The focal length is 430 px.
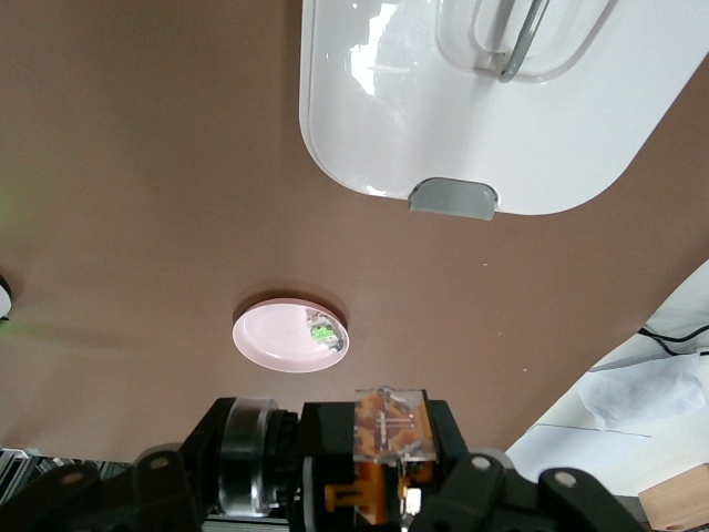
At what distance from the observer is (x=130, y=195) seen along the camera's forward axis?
1.642ft

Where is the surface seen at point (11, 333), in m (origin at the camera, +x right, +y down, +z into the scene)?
(-0.565, 0.101, 0.693)

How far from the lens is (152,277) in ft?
1.97

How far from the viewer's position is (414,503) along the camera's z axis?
0.393 feet

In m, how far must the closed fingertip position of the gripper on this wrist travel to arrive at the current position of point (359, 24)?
0.21

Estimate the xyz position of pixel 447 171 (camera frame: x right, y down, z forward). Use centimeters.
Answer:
(6.3, -7.0, 30.4)

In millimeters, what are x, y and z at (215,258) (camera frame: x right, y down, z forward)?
(-191, -16, 574)

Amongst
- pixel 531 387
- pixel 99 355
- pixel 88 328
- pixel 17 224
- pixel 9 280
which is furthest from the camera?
pixel 531 387

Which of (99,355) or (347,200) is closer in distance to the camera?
(347,200)

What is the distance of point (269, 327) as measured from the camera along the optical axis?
669 millimetres

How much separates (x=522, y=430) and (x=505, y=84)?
2.869 ft

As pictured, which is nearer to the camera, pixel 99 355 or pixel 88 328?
pixel 88 328

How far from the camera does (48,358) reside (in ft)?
2.45

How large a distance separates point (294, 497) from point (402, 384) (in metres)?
0.71

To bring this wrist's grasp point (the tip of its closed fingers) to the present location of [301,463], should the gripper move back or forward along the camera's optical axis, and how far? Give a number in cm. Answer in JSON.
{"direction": "back", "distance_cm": 4.9}

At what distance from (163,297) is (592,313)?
64.7 cm

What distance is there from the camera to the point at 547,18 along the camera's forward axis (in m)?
0.24

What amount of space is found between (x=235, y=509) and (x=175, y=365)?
71.0cm

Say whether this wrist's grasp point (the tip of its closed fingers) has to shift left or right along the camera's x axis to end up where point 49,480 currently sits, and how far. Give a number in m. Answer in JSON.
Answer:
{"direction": "left", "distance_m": 0.064}

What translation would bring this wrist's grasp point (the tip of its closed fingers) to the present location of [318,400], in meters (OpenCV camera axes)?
(-0.069, 0.196, 0.688)

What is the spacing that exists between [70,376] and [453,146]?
82.8 cm

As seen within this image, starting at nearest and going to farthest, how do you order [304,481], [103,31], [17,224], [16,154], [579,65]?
[304,481]
[579,65]
[103,31]
[16,154]
[17,224]

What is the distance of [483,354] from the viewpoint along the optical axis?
2.411 ft

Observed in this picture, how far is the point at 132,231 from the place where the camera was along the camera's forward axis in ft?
1.77

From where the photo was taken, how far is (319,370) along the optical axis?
30.46 inches

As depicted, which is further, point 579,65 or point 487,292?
point 487,292

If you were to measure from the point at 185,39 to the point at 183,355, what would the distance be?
524 mm
